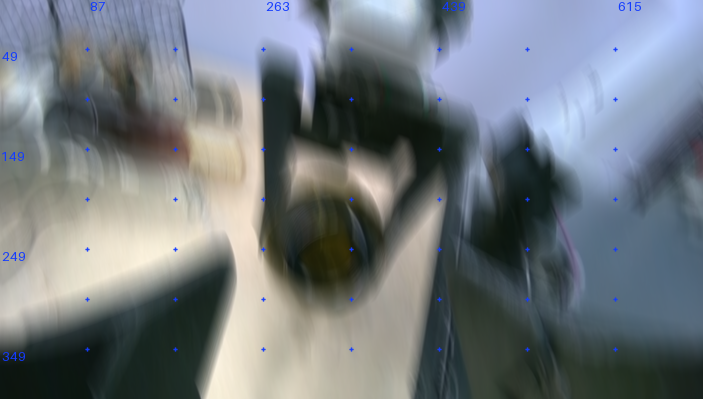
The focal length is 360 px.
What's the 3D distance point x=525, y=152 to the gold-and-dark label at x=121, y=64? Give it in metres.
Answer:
about 0.516 metres
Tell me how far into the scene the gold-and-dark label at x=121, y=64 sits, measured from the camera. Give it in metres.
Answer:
about 0.475 metres
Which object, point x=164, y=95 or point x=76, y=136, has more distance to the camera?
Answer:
point x=164, y=95
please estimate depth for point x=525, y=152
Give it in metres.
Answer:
about 0.363 metres
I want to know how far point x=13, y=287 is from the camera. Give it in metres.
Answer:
about 0.309 metres
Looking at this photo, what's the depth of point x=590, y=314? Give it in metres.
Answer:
about 0.403 metres
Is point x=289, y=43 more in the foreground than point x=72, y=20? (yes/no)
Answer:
no
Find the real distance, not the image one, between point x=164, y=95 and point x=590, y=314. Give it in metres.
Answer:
about 0.600 metres
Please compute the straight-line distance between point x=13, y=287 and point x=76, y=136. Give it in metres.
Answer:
about 0.151 metres
